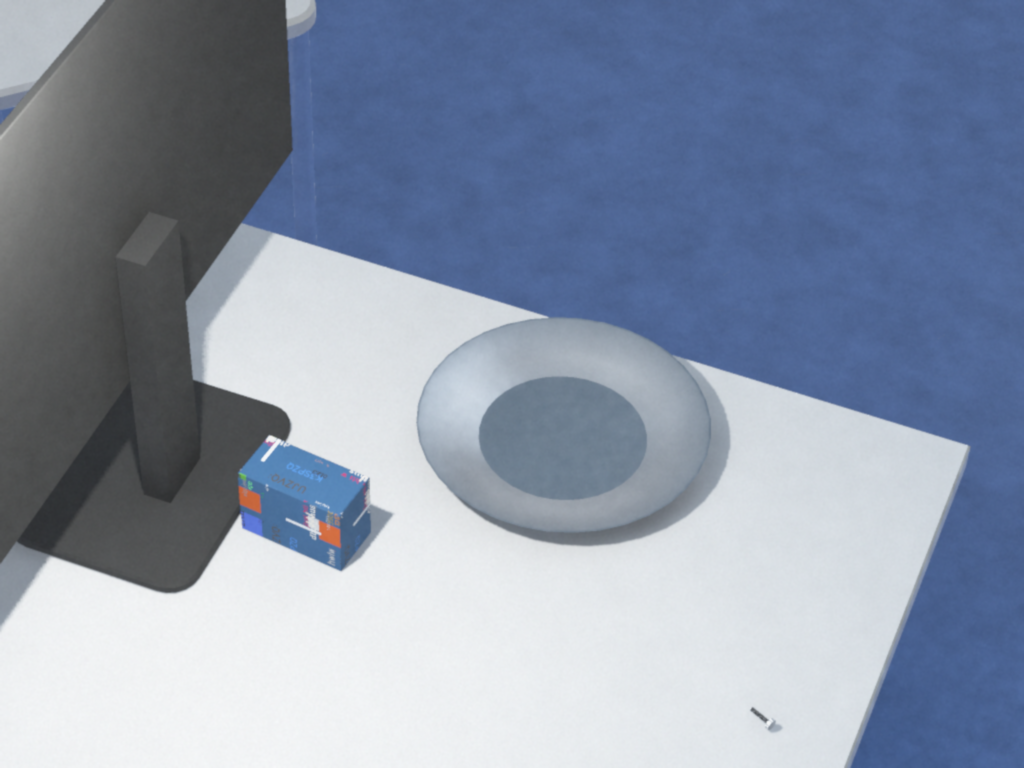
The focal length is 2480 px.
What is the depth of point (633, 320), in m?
3.26
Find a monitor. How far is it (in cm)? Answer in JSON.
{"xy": [119, 276], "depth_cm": 188.4}
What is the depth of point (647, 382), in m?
2.17
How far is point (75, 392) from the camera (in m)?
1.88
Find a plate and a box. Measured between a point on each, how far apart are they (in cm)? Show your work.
Plate: pixel (563, 424), depth ≈ 214.1 cm
Box: pixel (305, 502), depth ≈ 198.5 cm
Gap across the image ≈ 21.8 cm
Depth gap = 214.1 − 198.5 = 15.6 cm
Straight-line distance = √(gap across the image² + depth gap²) = √(21.8² + 15.6²) = 26.8 cm
